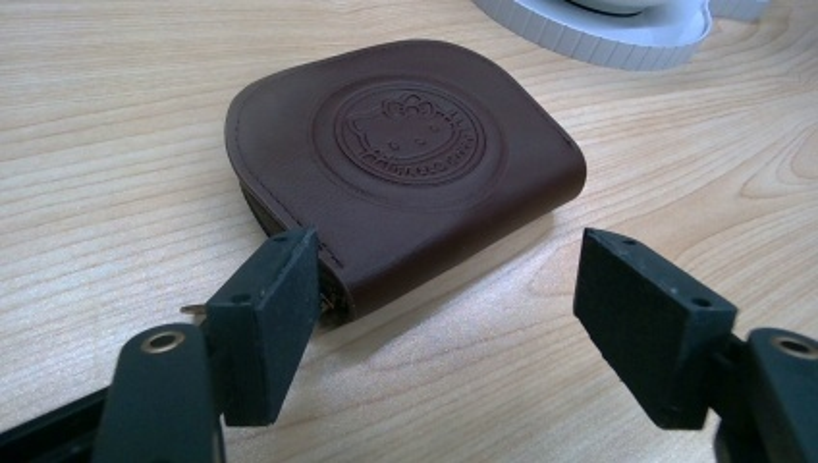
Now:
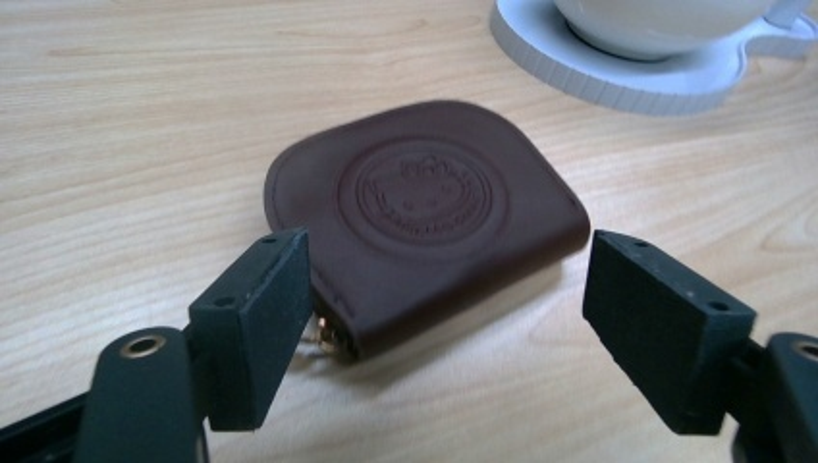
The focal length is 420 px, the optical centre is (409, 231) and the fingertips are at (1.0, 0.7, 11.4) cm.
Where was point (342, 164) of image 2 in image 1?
[316, 103]
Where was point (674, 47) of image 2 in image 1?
[645, 1]
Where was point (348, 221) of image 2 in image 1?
[327, 162]
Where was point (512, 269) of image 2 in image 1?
[512, 212]
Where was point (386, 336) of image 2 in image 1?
[381, 289]
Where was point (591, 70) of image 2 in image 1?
[566, 21]
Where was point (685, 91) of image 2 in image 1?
[659, 44]
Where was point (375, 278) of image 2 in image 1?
[363, 224]
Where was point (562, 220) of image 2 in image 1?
[559, 162]
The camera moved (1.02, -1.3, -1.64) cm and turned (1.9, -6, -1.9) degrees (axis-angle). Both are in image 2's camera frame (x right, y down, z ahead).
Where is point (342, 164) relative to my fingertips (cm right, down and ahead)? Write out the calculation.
Match in image 1: (316, 103)
Lens distortion: small
With the camera's turn undone = (316, 103) rotated by (-1.9, 6, 1.9) degrees = (366, 118)
Parallax in y = 118 − 164 = -46 px
Pixels from centre = 118 − 231 = -113 px
Depth = (focal length × move down − pixels from centre × move ahead) ÷ parallax = (420 × (-1.3) − (-113) × (-1.64)) ÷ (-46) = (-546 − 185.32) ÷ (-46) = -731.32 ÷ (-46) = 15.9 cm
Right of the camera = (x − centre x) × depth ÷ focal length = (342 − 409) × 15.9 ÷ 420 = -2.5 cm
Down from the camera = (y − centre y) × depth ÷ focal length = (164 − 231) × 15.9 ÷ 420 = -2.5 cm
Offset = (right, down, depth) − fingertips = (-2.5, -2.5, 15.9) − (1.0, 0.7, 11.4) = (-3.5, -3.2, 4.5) cm
Is that point where the fingertips would close? no
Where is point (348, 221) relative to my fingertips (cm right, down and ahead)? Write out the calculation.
Match in image 1: (327, 162)
Lens distortion: small
With the camera's turn undone = (327, 162) rotated by (-1.9, 6, 1.9) degrees = (374, 175)
Parallax in y = 175 − 221 = -46 px
Pixels from centre = 175 − 231 = -56 px
Depth = (focal length × move down − pixels from centre × move ahead) ÷ parallax = (420 × (-1.3) − (-56) × (-1.64)) ÷ (-46) = (-546 − 91.84) ÷ (-46) = -637.84 ÷ (-46) = 13.9 cm
Right of the camera = (x − centre x) × depth ÷ focal length = (348 − 409) × 13.9 ÷ 420 = -2.0 cm
Down from the camera = (y − centre y) × depth ÷ focal length = (221 − 231) × 13.9 ÷ 420 = -0.3 cm
Offset = (right, down, depth) − fingertips = (-2.0, -0.3, 13.9) − (1.0, 0.7, 11.4) = (-3.0, -1.0, 2.5) cm
Is that point where the fingertips would close? no
